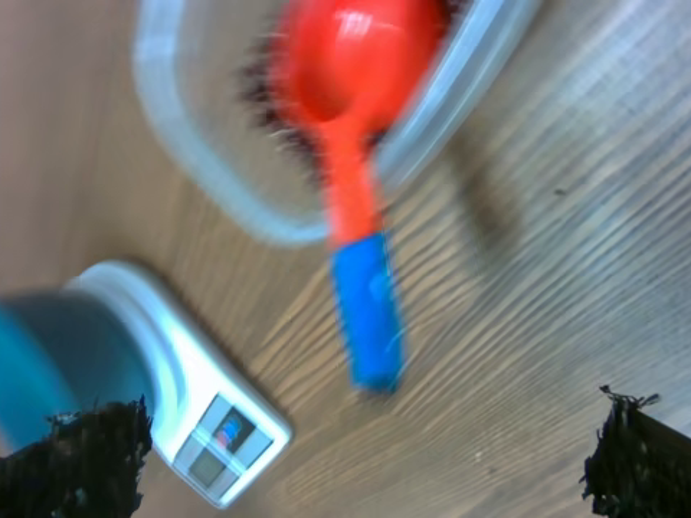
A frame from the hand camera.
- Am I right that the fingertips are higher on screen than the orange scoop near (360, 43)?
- No.
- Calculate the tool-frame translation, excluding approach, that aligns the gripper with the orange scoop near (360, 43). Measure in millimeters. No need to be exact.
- 6 millimetres to the left, 71 millimetres up.
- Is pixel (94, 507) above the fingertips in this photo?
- No.
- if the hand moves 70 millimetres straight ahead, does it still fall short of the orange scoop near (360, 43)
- Yes.
